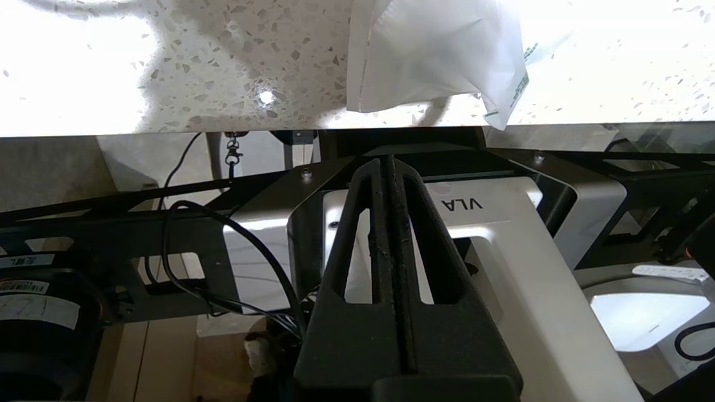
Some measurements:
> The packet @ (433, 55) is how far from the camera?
14.7 centimeters.
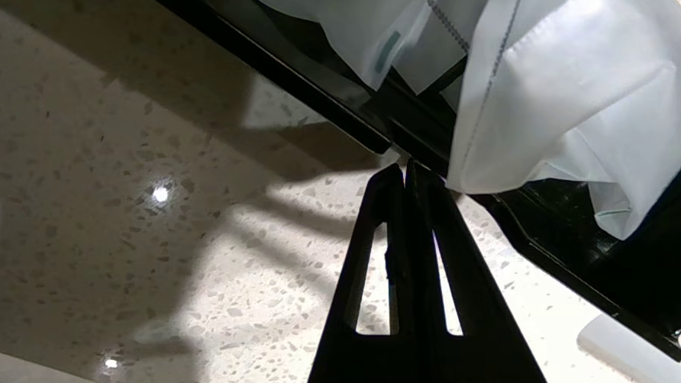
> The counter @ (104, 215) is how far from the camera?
16.4 centimeters.
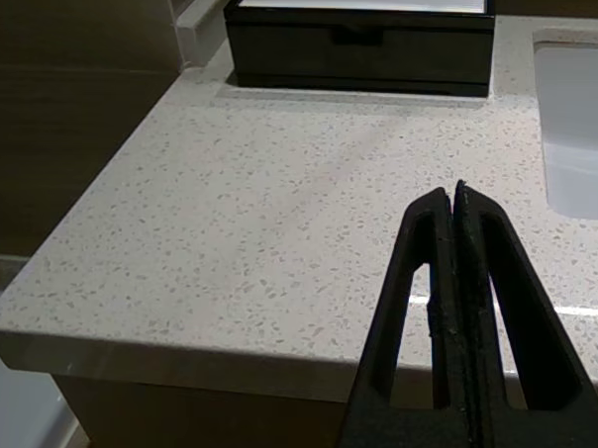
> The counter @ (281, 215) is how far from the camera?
43.2 centimeters.
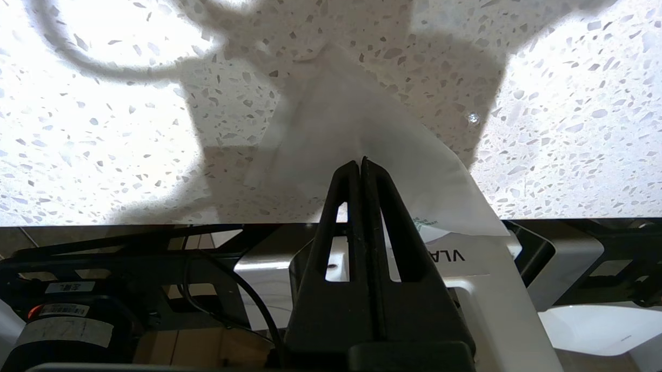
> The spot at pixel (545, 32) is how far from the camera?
12.2 centimeters.
